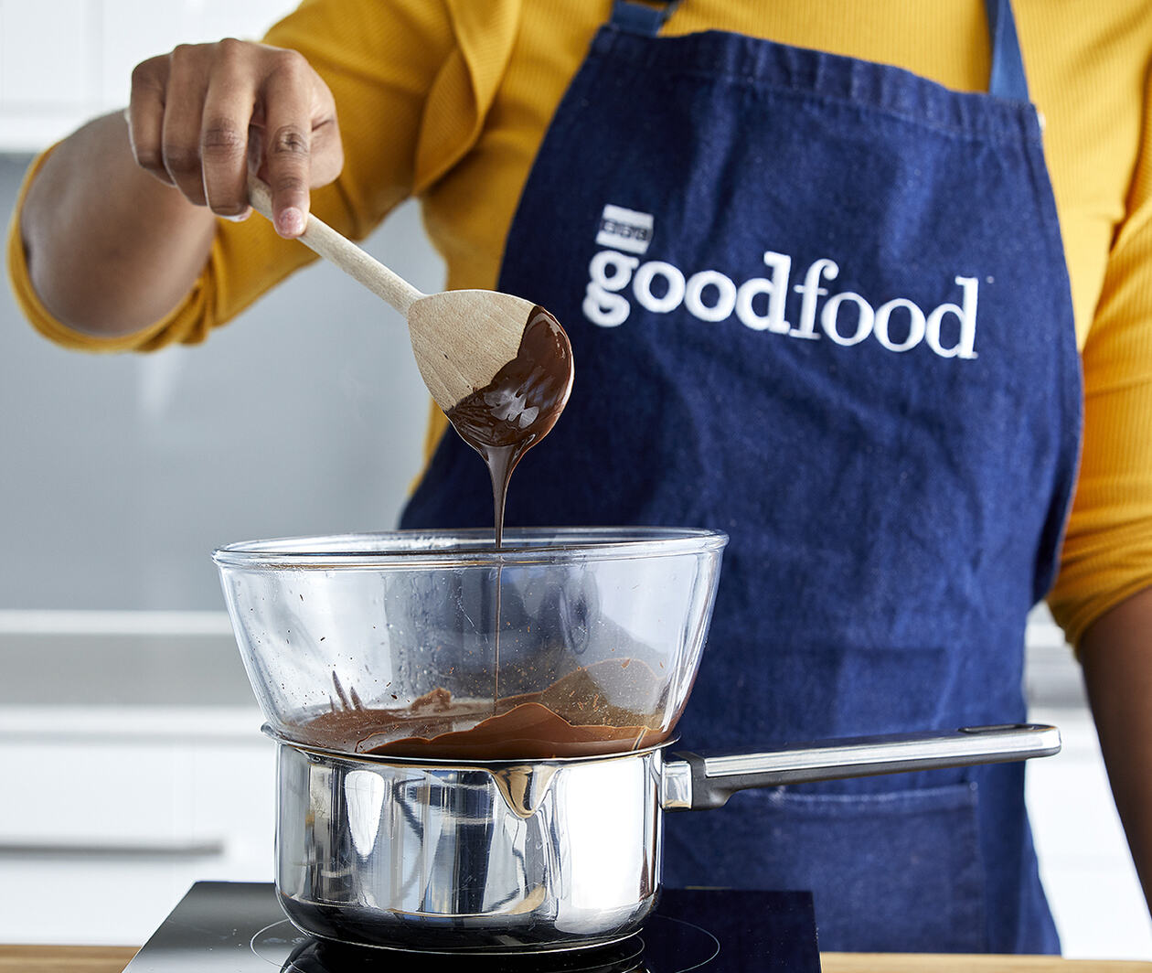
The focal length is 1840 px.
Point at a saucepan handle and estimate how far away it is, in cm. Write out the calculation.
Location: (845, 761)
Endpoints: (661, 782), (1059, 733)
Size in pixels = √((1059 - 661)² + (782 - 733)²) = 401 px
Physical size ≈ 16.5 cm
Depth = focal length × physical size / size in pixels = 1840 × 16.5 / 401 = 75.7 cm
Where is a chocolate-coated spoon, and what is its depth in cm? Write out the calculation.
Location: (457, 332)
Endpoints: (248, 191), (566, 401)
Size in pixels = √((566 - 248)² + (401 - 191)²) = 381 px
Physical size ≈ 17.1 cm
Depth = focal length × physical size / size in pixels = 1840 × 17.1 / 381 = 82.6 cm
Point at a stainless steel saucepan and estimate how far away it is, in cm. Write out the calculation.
Location: (534, 835)
Endpoints: (280, 875), (1058, 743)
Size in pixels = √((1058 - 280)² + (875 - 743)²) = 789 px
Physical size ≈ 31.2 cm
Depth = focal length × physical size / size in pixels = 1840 × 31.2 / 789 = 72.8 cm
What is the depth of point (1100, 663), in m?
1.064
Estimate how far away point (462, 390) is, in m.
0.833
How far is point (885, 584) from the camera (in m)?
1.057
